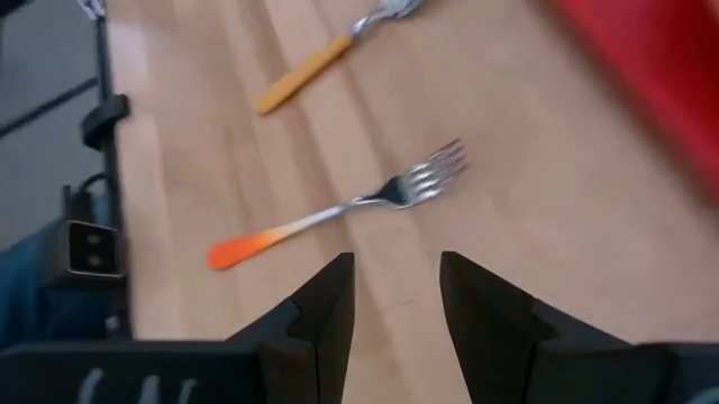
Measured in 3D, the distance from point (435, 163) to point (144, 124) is 10.9 in.
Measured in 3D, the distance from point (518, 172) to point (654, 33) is 4.7 in.
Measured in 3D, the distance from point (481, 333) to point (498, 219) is 6.3 in.
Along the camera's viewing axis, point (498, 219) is 8.8 in out.
